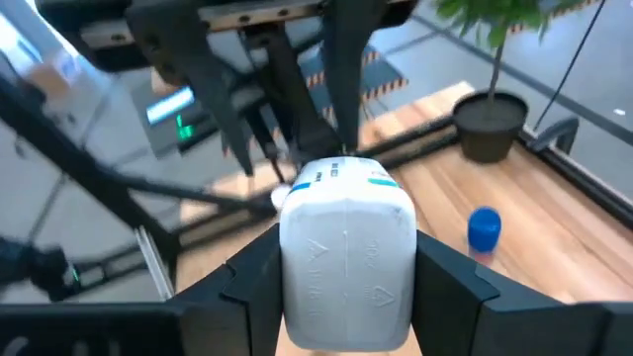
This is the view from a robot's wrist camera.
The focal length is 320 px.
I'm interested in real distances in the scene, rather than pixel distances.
The straight-line distance between pixel (34, 235) and pixel (35, 277) is 2317 mm.
Looking at pixel (171, 46) and pixel (423, 37), the camera sits closer to pixel (171, 46).
Seen from the camera, pixel (35, 277) lies at a depth of 612 mm.
Pixel (104, 109) appears at a camera distance of 3643 mm.
As far as I can tell, pixel (511, 175) is 576 mm from the camera.
Pixel (34, 235) appears at a camera distance of 2341 mm.
